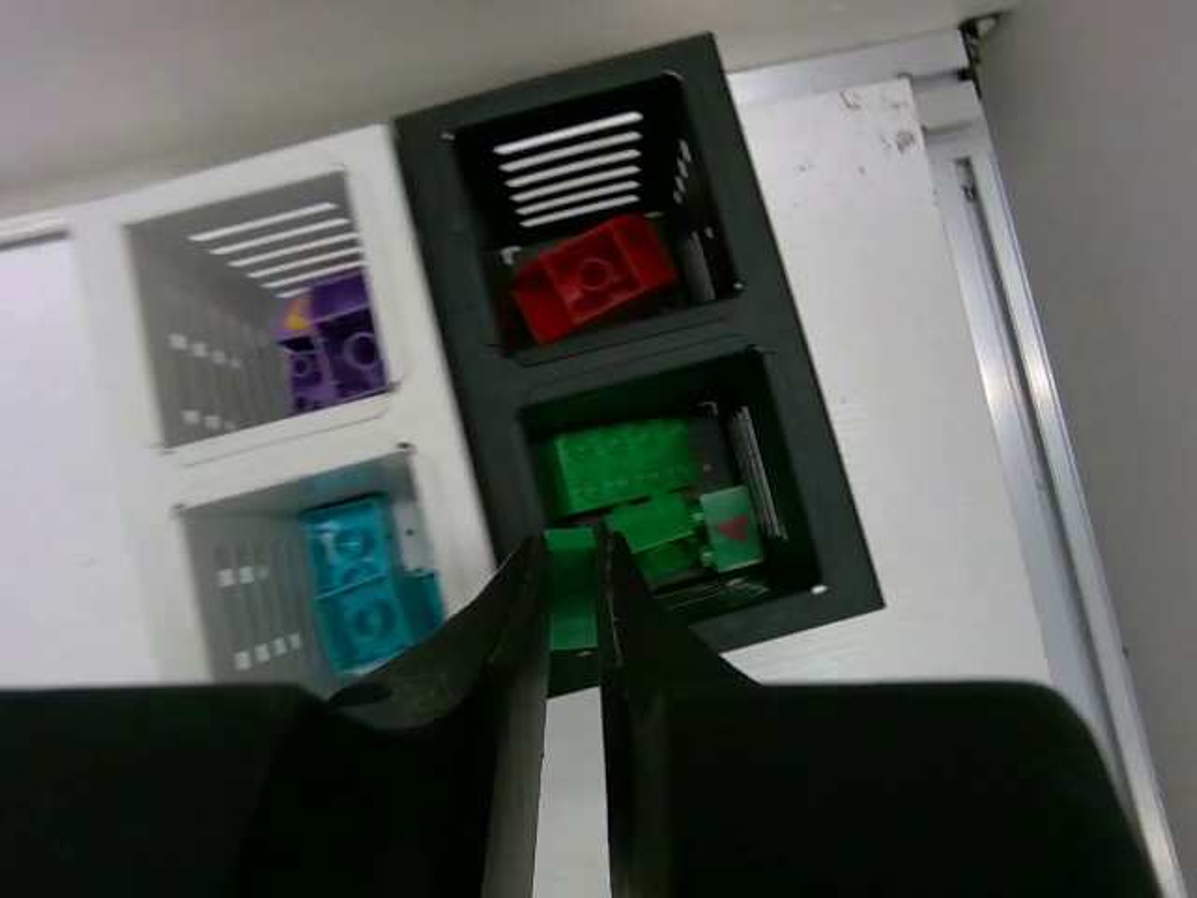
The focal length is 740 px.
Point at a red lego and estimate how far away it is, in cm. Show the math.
Pixel: (591, 275)
Edge pixels: (573, 240), (610, 314)
Size in the image = sqrt((610 - 573)^2 + (314 - 240)^2) = 83 px
Physical size ≈ 3.3 cm
Distance = focal length * physical size / size in the image = 740 * 3.3 / 83 = 29.4 cm
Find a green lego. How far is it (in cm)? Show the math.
Pixel: (605, 466)
Edge pixels: (614, 427), (628, 501)
Size in the image = sqrt((628 - 614)^2 + (501 - 427)^2) = 75 px
Physical size ≈ 3.0 cm
Distance = focal length * physical size / size in the image = 740 * 3.0 / 75 = 29.6 cm
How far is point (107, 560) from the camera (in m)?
0.352
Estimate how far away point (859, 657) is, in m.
0.341
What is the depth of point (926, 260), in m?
0.357
